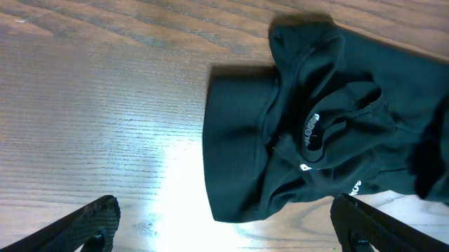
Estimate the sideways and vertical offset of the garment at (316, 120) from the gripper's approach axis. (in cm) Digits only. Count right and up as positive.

[9.6, -2.7]

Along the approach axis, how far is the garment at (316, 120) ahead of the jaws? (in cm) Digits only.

14.8

